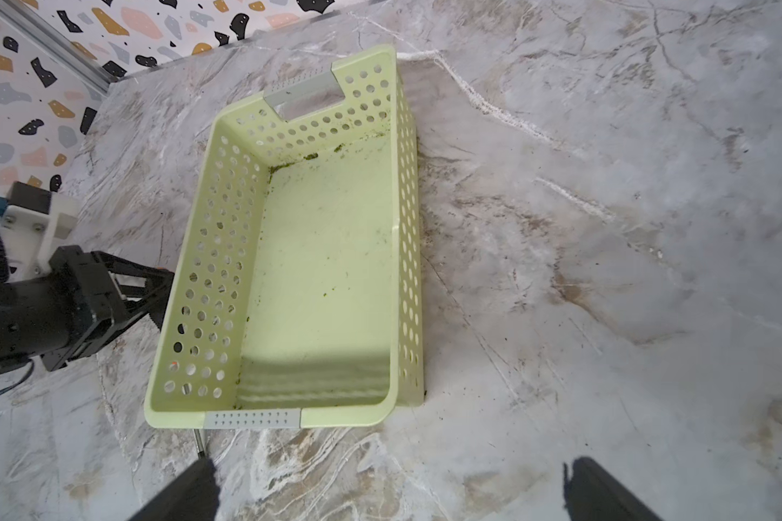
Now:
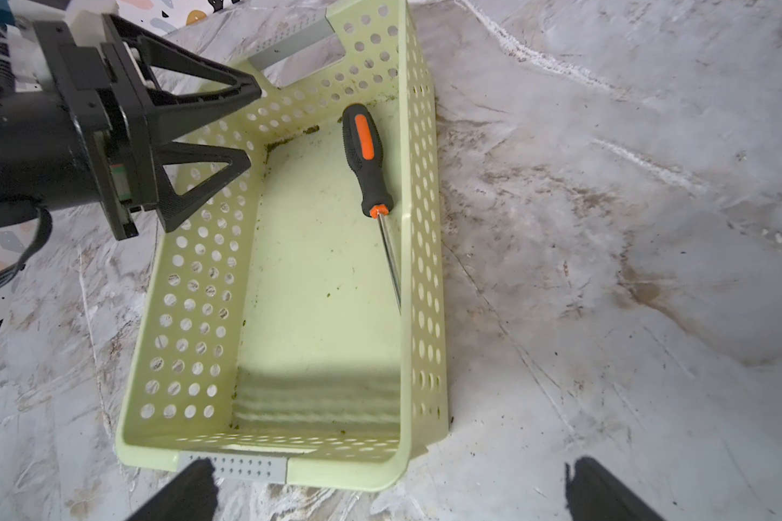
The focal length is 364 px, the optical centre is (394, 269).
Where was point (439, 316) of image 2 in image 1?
[418, 309]
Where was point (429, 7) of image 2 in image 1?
[414, 63]
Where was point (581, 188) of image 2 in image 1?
[527, 214]
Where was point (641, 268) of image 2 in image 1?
[568, 275]
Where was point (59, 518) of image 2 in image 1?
[57, 502]
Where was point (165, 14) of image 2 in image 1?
[173, 44]
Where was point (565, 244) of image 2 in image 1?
[514, 256]
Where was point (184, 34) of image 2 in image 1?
[190, 63]
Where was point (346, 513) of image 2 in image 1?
[336, 472]
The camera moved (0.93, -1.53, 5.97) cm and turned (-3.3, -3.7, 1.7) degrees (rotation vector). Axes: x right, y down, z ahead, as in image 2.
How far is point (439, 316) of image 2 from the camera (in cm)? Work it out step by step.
Match in image 1: (418, 309)
Lens distortion: small
Corrected for the turn = (418, 309) rotated by (3.3, 3.7, -1.7) degrees = (442, 287)
Shift in y = 287 - 316 = -29 px
Pixels from centre = 287 - 269 = 18 px
Depth = (focal length * move down - pixels from centre * move ahead) / shift = (364 * (-1.53) - 18 * 5.97) / (-29) = (-556.92 - 107.46) / (-29) = -664.38 / (-29) = 22.9 cm
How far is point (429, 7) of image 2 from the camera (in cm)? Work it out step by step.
Match in image 1: (414, 63)
Lens distortion: small, but non-square pixels can throw off triangulation
Depth ~ 34.2 cm
